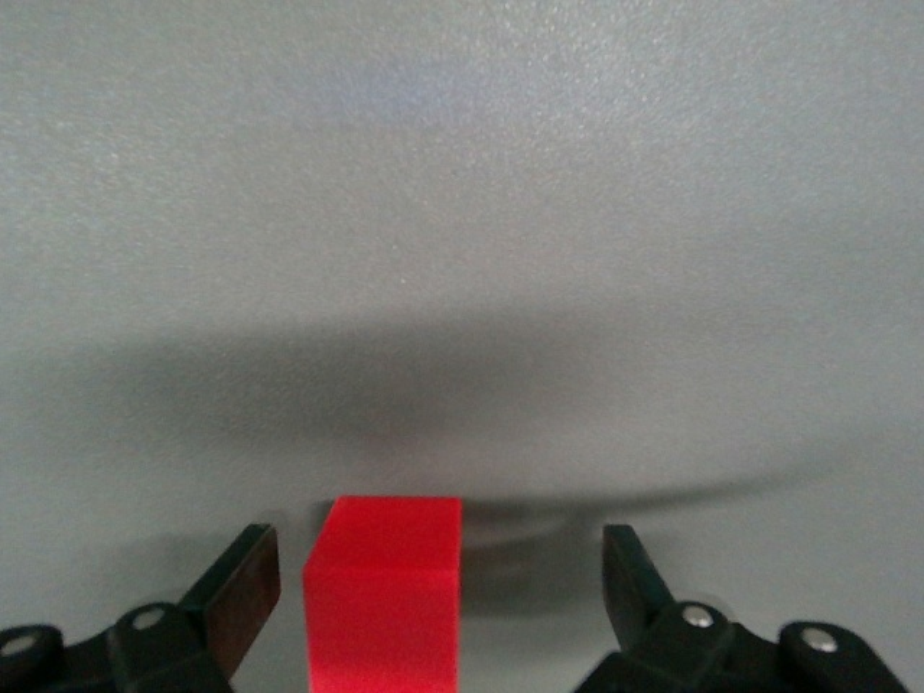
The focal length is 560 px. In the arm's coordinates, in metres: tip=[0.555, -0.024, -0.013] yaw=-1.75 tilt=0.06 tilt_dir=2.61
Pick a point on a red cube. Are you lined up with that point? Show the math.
Red cube: at (386, 592)
Spot straight below the gripper: (428, 552)
Gap right in the picture ≈ -0.006 m
Gap up in the picture ≈ 0.016 m, ignoring height (the point only appears below the landing spot because of the viewpoint)
Picture right, in the arm's axes = (cos(yaw), sin(yaw)) = (cos(-1.75), sin(-1.75)) = (-0.178, -0.984)
Picture up, in the arm's axes = (-sin(yaw), cos(yaw)) = (0.984, -0.178)
Move = gap right * picture right + gap up * picture up = -0.006 * (-0.178, -0.984) + 0.016 * (0.984, -0.178) = (0.017, 0.003) m
Goal = tip + move = (0.555, -0.024) + (0.017, 0.003) = (0.572, -0.021) m
Distance to move = sqrt(0.017^2 + 0.003^2) = 0.017 m
Lined up (within 0.02 m)? 0.017 < 0.02, so yes
